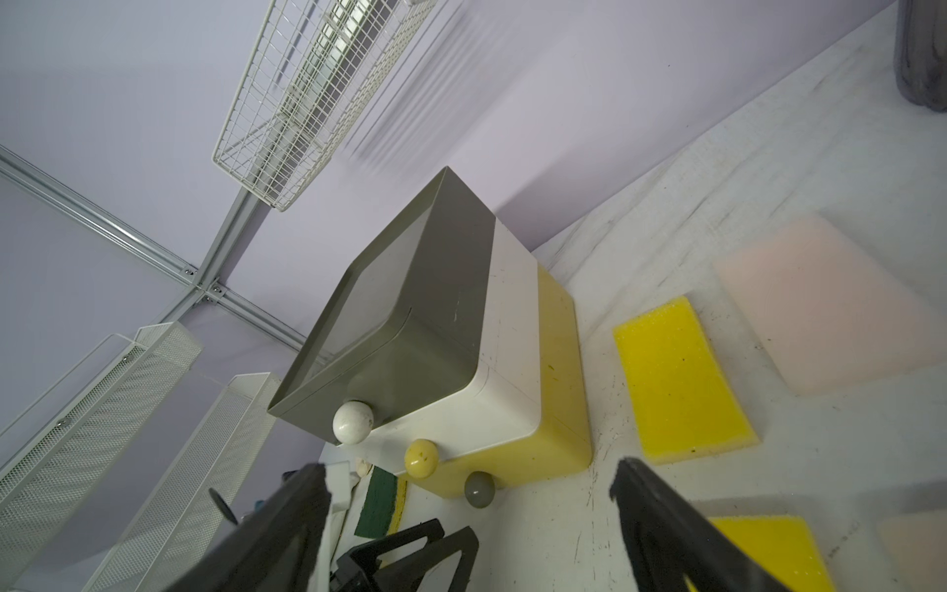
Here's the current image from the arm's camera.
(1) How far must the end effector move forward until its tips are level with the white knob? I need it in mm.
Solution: 103
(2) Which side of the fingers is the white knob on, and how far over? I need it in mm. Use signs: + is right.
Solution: -80
